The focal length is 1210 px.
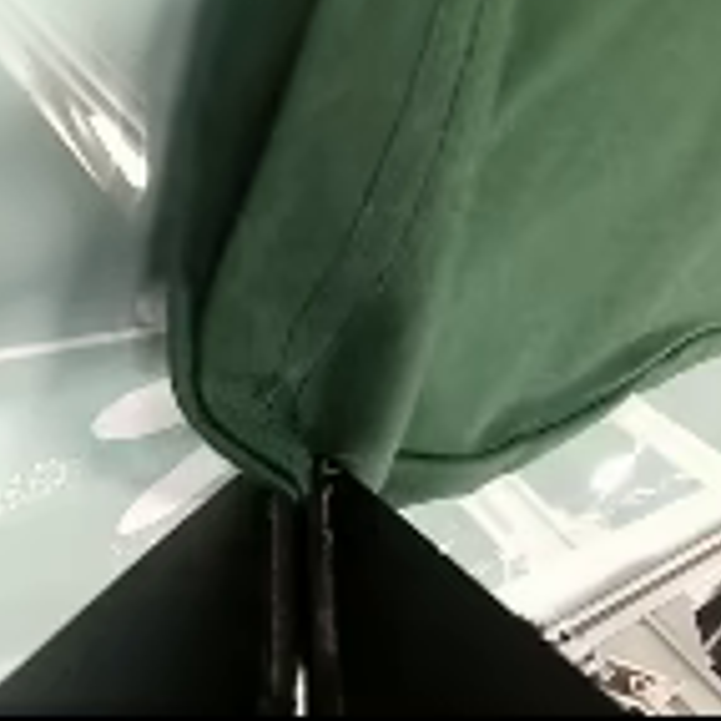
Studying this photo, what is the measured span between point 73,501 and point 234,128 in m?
0.07

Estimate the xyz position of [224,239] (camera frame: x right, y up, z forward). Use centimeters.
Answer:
(-1.8, 1.6, 16.0)

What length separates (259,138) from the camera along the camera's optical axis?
0.15 metres

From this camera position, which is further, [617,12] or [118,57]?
[617,12]

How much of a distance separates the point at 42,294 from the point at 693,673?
0.39 m

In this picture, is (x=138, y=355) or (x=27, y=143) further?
(x=138, y=355)

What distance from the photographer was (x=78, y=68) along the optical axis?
12.6 cm

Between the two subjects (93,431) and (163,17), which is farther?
(93,431)

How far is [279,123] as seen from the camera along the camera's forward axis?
0.485ft

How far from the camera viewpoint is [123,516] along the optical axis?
0.639 feet

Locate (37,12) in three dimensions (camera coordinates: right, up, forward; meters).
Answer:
(-0.032, 0.034, 0.118)

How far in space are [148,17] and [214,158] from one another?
2.5cm

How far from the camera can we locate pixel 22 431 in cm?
16.2

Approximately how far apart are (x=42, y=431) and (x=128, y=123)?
5.0 cm

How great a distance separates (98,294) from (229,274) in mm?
18

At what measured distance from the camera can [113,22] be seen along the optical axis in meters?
0.12

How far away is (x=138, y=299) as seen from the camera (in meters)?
0.16

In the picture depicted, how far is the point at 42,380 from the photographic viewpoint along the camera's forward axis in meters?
0.16

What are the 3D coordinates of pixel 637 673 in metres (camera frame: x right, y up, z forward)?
(0.105, -0.119, 0.469)

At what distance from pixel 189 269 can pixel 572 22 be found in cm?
6.5

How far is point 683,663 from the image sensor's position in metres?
0.48
